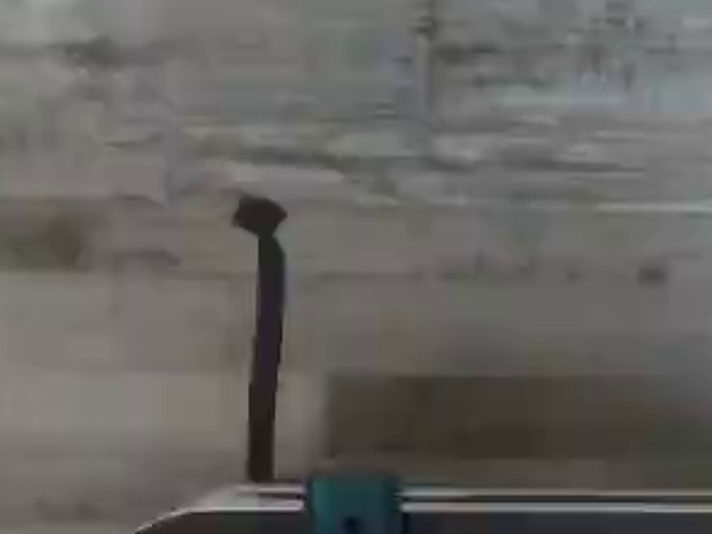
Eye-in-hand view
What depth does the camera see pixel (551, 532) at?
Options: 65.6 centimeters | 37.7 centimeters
65.6 centimeters
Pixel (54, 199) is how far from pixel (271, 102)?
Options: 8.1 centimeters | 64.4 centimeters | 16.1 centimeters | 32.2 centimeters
16.1 centimeters
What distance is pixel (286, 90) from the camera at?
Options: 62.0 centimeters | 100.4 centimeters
100.4 centimeters
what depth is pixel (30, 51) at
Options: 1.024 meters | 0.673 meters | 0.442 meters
1.024 meters
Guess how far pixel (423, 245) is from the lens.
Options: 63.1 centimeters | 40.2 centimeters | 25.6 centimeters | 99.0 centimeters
99.0 centimeters
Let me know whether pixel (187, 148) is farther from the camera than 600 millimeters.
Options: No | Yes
Yes
